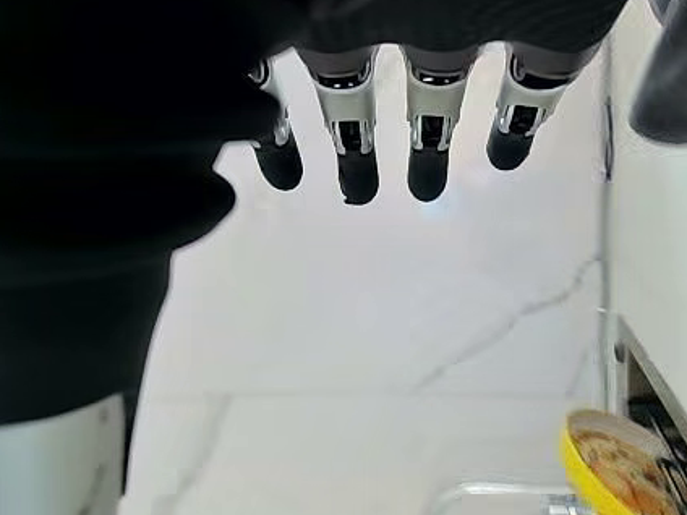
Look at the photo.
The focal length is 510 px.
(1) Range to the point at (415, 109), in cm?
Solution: 15.3cm from the camera.
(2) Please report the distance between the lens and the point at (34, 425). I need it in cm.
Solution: Approximately 6.6cm.
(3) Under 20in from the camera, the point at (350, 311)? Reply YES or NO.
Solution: NO
